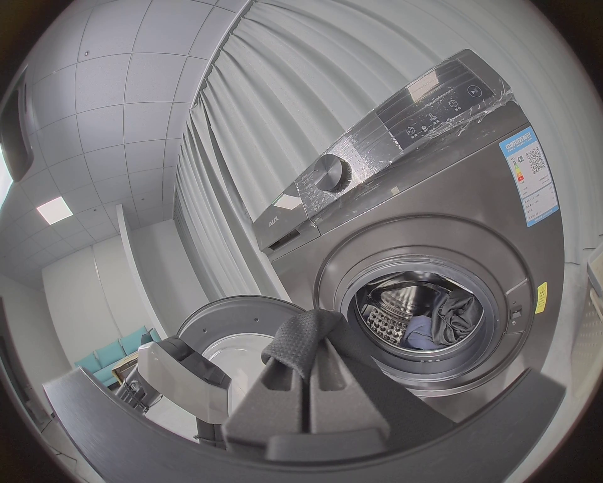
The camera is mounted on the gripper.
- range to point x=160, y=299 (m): 2.85
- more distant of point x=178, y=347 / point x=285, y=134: point x=285, y=134
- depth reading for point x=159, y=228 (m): 3.44
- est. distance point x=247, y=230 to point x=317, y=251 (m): 1.15
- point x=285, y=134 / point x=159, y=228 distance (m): 4.47
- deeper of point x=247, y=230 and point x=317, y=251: point x=247, y=230
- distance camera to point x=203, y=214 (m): 1.79
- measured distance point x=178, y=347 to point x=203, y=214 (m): 1.96
